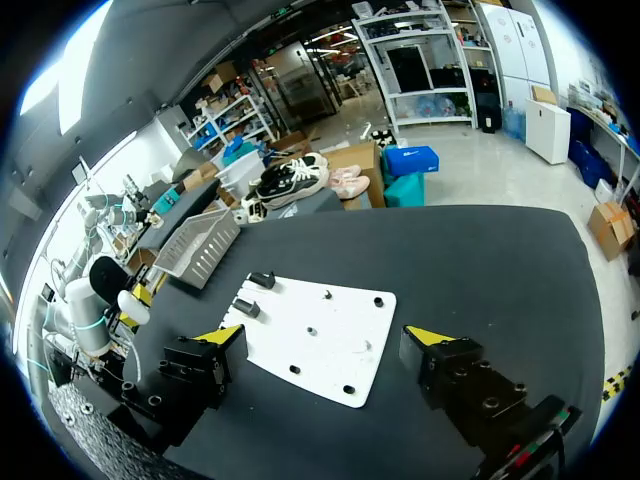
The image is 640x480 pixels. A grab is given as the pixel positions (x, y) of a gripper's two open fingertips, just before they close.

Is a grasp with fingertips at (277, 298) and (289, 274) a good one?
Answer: No

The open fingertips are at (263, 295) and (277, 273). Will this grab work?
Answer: Yes

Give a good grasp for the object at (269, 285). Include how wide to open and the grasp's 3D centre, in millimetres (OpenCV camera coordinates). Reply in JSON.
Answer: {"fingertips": [[255, 293], [267, 272]], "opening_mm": 49, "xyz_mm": [-118, 60, 383]}

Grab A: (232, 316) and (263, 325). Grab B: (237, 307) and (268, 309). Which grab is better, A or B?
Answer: B

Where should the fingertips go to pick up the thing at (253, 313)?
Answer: [[240, 322], [255, 297]]

